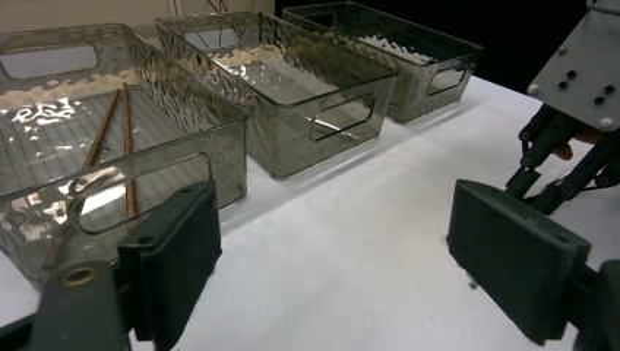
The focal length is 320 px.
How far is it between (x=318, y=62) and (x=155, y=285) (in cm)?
38.4

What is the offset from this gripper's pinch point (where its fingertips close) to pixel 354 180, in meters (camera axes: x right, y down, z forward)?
(0.033, -0.003, 0.189)

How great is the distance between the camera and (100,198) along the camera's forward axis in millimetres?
251

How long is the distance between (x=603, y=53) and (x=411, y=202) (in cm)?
16.2

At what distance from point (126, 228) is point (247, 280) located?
0.084 m

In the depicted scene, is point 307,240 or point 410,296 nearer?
point 410,296

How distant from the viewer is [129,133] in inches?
12.57

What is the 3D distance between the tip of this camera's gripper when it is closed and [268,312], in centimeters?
11.7

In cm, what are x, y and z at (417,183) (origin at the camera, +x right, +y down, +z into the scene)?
(10.5, 0.7, 30.9)

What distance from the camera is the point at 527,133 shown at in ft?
0.875

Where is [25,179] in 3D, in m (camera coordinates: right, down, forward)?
(-0.235, 0.003, 0.260)

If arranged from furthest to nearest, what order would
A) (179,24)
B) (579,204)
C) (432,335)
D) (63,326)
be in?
(179,24) → (579,204) → (432,335) → (63,326)

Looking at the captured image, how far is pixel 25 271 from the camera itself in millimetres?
174

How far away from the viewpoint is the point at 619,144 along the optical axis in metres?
0.217

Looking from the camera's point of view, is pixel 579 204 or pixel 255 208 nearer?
pixel 255 208

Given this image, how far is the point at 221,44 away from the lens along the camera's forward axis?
45.3 centimetres

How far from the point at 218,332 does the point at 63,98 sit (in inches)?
13.54

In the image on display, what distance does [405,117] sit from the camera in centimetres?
39.4

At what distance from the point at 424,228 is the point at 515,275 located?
198 mm

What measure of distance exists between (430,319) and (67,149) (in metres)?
0.338

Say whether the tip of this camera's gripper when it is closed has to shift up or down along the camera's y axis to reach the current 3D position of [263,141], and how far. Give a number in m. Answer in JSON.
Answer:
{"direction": "up", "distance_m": 0.038}

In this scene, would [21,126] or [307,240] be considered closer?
[307,240]

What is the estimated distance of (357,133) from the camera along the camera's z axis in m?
0.332

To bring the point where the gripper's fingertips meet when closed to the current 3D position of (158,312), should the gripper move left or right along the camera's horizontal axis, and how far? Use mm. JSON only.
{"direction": "left", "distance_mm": 42}

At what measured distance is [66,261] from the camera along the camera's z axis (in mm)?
184

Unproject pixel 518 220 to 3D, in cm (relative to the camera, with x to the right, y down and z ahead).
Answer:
(4.7, 1.0, 7.1)

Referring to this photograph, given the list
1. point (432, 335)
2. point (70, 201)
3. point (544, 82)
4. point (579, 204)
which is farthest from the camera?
point (579, 204)
